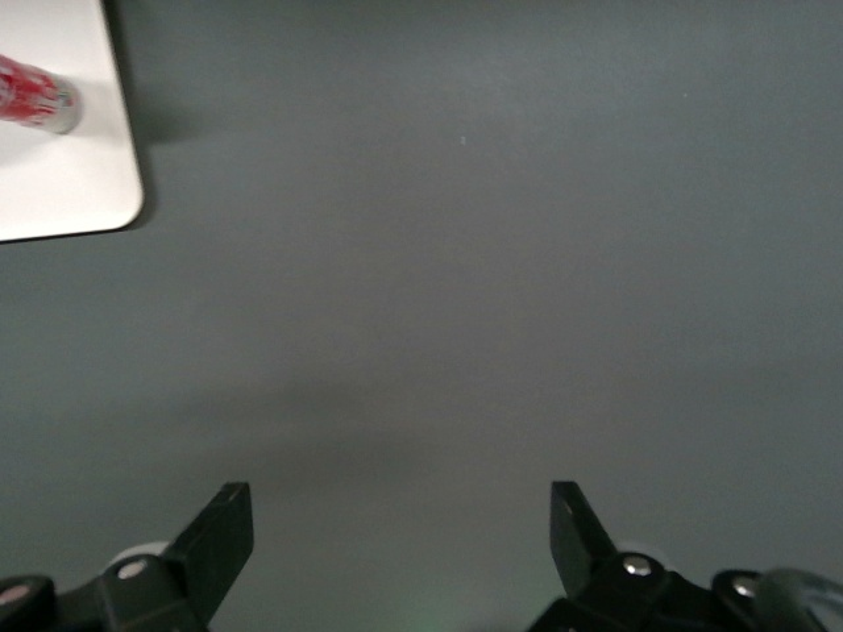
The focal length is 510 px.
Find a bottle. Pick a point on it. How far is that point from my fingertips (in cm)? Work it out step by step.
Where the fingertips would meet: pixel (395, 491), depth ~ 15.5 cm
Bottle: pixel (30, 92), depth ~ 41.3 cm
Ahead = object depth - fingertip depth = 41.3 - 15.5 = 25.8 cm
Right of the fingertips ~ -31.6 cm
Down from the fingertips ~ -23.7 cm
Straight-line distance = sqrt(ahead**2 + right**2 + down**2) = sqrt(25.8**2 + (-31.6)**2 + (-23.7)**2) = 47.2 cm
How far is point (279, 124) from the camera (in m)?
0.485
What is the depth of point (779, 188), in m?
0.522
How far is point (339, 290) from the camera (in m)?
0.520
